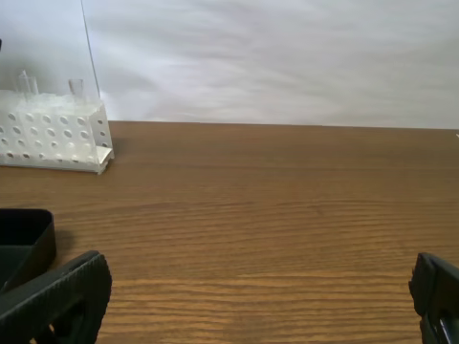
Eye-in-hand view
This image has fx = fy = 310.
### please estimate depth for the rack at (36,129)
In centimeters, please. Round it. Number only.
41

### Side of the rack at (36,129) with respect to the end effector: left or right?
left

